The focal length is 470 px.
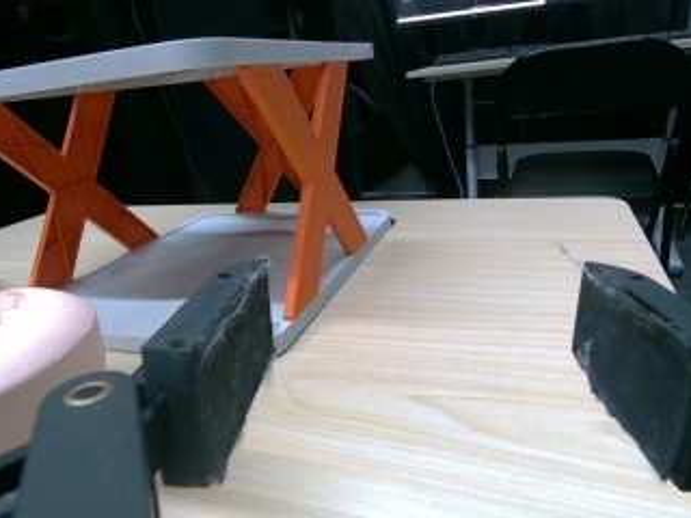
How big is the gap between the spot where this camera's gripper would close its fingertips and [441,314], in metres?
0.20

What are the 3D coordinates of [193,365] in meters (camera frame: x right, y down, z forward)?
(-0.021, 0.015, 0.067)

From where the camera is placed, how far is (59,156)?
40.7cm

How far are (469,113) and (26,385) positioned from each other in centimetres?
201.6

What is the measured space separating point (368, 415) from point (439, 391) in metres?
0.04

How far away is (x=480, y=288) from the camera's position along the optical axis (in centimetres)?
32.6

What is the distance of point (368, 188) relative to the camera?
246.3 centimetres

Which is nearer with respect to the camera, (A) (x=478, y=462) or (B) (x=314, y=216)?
(A) (x=478, y=462)

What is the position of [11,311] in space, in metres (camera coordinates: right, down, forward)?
(-0.095, 0.015, 0.140)

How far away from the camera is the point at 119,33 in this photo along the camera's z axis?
4.792 ft

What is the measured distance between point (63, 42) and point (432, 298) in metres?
1.47

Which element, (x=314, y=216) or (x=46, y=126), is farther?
(x=46, y=126)

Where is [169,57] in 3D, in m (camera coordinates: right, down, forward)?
(-0.079, -0.092, 0.219)

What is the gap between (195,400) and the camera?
6.8 centimetres

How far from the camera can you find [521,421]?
0.674 feet

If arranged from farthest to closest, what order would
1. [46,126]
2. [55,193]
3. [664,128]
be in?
1. [664,128]
2. [46,126]
3. [55,193]

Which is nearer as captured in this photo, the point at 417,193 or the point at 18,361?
the point at 18,361

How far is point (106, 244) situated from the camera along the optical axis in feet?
1.81

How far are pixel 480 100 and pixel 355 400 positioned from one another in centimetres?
195.8

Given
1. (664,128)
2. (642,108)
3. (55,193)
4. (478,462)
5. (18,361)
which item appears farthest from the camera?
(664,128)

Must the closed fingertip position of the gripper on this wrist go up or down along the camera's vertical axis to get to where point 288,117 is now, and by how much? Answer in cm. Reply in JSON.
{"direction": "up", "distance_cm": 9.1}

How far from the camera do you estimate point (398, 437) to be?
21.0 cm

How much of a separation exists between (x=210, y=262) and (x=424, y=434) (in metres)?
0.27

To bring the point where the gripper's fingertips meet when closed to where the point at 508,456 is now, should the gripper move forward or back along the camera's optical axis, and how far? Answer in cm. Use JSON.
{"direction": "forward", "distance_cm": 7.7}

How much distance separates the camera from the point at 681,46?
4.290ft

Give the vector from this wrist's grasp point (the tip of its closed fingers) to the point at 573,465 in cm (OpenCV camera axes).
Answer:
(7.3, 7.6, 6.8)

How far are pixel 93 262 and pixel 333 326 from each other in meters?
0.32
